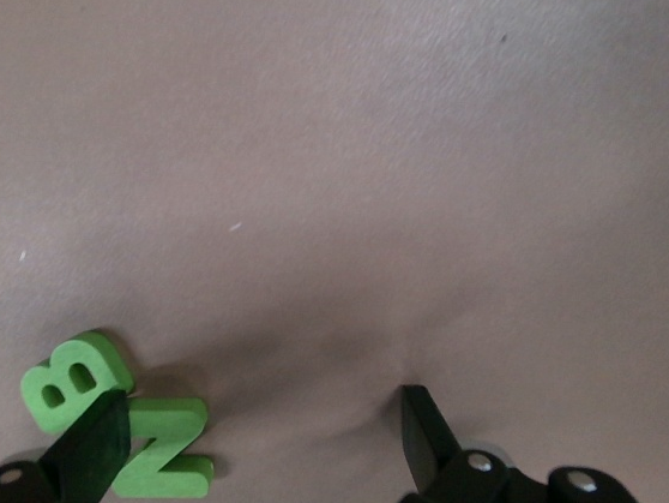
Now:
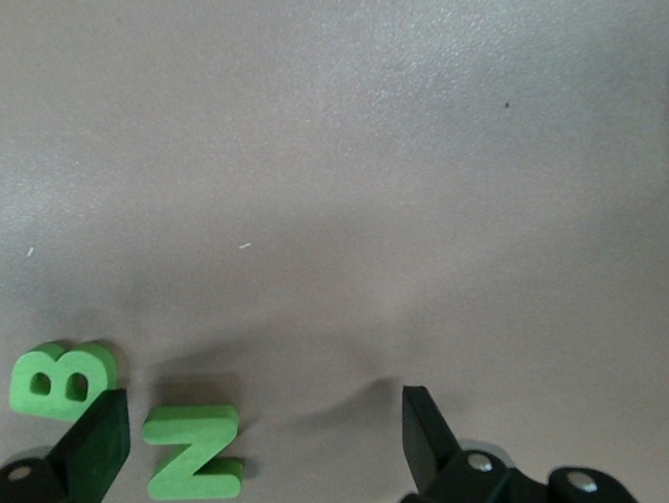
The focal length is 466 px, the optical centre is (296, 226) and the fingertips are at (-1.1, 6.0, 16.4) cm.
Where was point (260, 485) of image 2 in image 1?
[232, 487]
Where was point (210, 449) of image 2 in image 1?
[176, 445]
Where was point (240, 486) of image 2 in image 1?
[208, 486]
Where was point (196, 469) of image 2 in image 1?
[161, 466]
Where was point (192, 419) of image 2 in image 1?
[156, 411]
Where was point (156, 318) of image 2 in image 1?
[154, 313]
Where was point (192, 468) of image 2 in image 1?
[157, 465]
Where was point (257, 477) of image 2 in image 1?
[228, 477]
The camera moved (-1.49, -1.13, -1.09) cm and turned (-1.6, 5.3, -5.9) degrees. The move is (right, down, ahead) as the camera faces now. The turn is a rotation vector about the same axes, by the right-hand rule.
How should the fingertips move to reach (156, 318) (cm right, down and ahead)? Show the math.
In image 1: (154, 313)
Lens distortion: small
With the camera's turn undone = (154, 313) rotated by (1.6, -5.3, 5.9) degrees = (98, 285)
Parallax in x = 98 - 156 = -58 px
Pixels from centre = 98 - 296 = -198 px
Depth = (focal length * move right - pixels from centre * move ahead) / parallax = (466 * (-1.49) - (-198) * (-1.09)) / (-58) = (-694.34 - 215.82) / (-58) = -910.16 / (-58) = 15.7 cm
Right of the camera = (x - centre x) * depth / focal length = (156 - 296) * 15.7 / 466 = -4.7 cm
Down from the camera = (y - centre y) * depth / focal length = (318 - 226) * 15.7 / 466 = 3.1 cm
Offset = (right, down, depth) - fingertips = (-4.7, 3.1, 15.7) - (-1.1, 6.0, 16.4) = (-3.6, -2.9, -0.7) cm
Is that point where the fingertips would close? no
